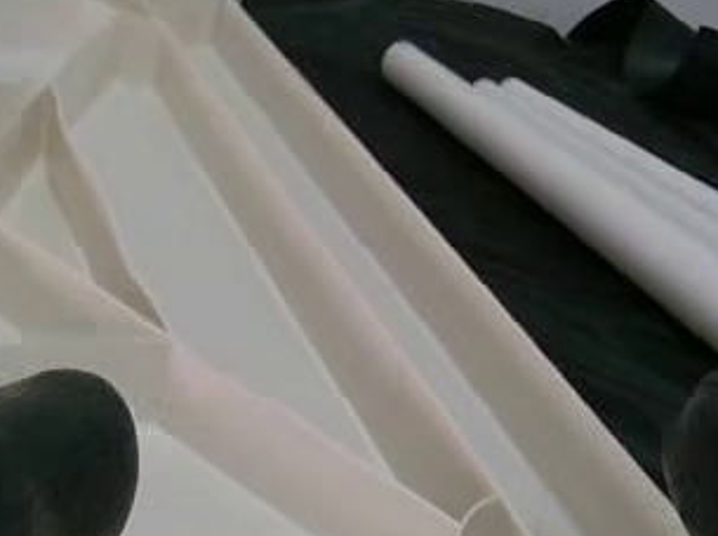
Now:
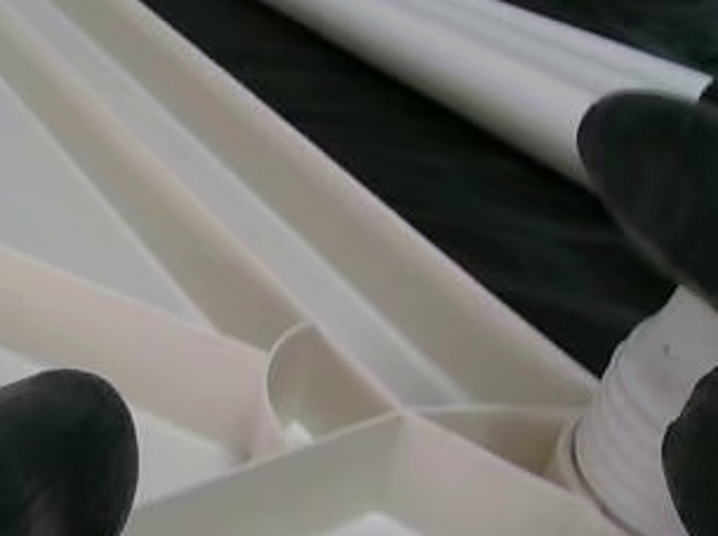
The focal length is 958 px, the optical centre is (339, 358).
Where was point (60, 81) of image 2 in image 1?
[266, 195]
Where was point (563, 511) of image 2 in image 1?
out of view
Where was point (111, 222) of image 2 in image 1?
[304, 345]
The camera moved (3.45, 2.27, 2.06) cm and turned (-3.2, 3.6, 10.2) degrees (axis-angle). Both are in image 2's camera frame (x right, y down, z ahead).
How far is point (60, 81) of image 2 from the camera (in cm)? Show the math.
In image 1: (266, 195)
Lens distortion: small
Corrected for the turn = (266, 195) rotated by (3.2, -3.6, -10.2) degrees = (171, 159)
Shift in x = 171 − 60 = 111 px
Pixels from centre = 171 − 339 = -168 px
Depth = (focal length × move right − pixels from centre × move ahead) / shift = (958 × 3.45 − (-168) × 2.06) / 111 = (3305.1 − (-346.08)) / 111 = 3651.18 / 111 = 32.9 cm
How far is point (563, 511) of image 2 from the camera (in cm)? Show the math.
In image 1: out of view, so can't triangulate
Depth by eye ≈ 18.7 cm
